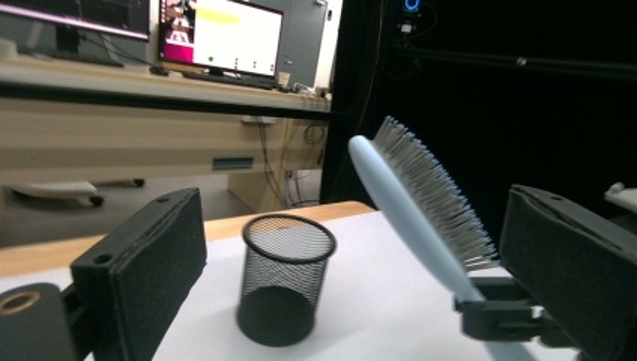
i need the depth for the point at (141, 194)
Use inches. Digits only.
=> 75.4
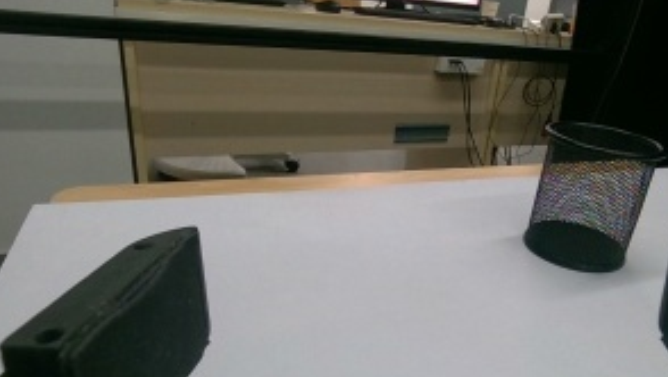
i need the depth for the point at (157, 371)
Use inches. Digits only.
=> 3.1
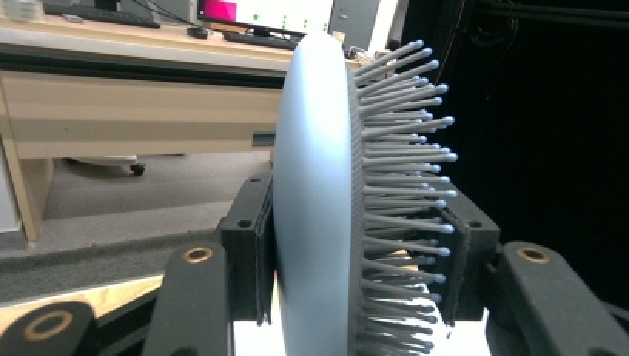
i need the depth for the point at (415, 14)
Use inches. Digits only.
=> 46.1
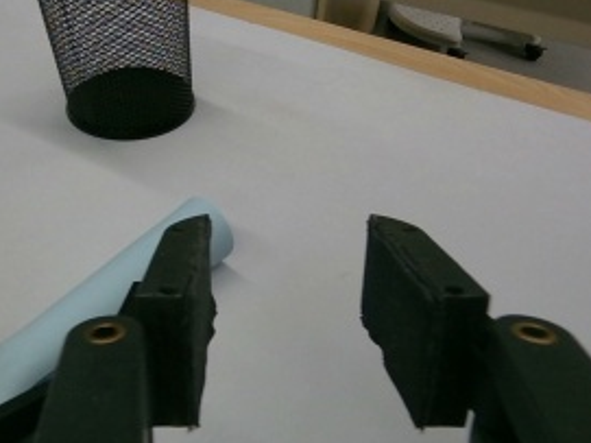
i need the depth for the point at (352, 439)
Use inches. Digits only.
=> 6.5
